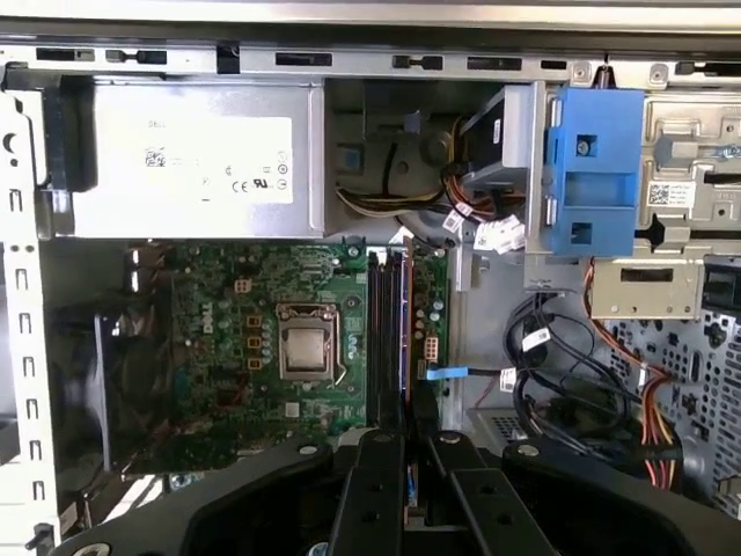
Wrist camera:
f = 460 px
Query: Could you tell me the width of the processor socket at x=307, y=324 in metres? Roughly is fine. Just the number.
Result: 0.05
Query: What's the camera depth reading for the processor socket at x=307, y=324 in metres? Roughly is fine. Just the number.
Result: 0.38
